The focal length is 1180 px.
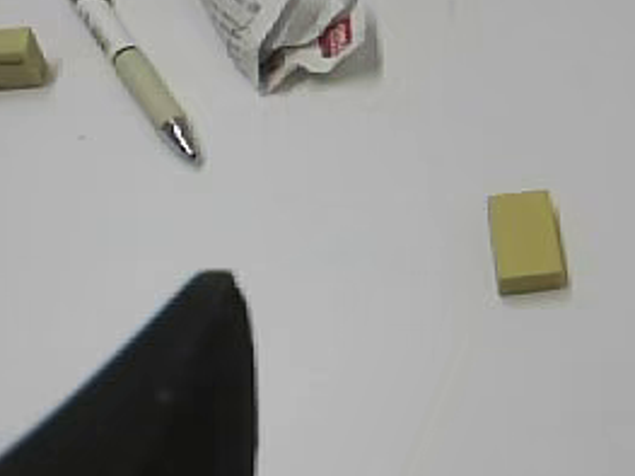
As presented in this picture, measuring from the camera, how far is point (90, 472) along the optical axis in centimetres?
8.7

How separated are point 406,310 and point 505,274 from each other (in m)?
0.034

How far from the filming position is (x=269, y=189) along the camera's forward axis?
41.0 cm

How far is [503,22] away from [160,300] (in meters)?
0.160

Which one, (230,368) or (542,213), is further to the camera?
(542,213)

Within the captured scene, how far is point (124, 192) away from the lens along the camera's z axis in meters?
0.418

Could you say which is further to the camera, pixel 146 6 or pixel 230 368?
pixel 146 6

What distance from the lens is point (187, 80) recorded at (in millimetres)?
441

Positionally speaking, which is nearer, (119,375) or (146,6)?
(119,375)

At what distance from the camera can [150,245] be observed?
0.405 m

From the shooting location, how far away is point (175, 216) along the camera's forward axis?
1.345 ft

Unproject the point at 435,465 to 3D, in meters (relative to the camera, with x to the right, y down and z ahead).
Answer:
(0.035, 0.065, 0.351)

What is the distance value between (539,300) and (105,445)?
0.296 metres

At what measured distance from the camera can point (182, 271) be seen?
1.306 ft

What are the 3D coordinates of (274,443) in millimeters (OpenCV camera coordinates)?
(-12, 59, 362)

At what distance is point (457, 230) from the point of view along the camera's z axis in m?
0.391

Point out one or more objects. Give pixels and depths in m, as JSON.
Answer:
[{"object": "eraser", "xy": [527, 242], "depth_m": 0.373}]

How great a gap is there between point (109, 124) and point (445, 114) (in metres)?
0.119
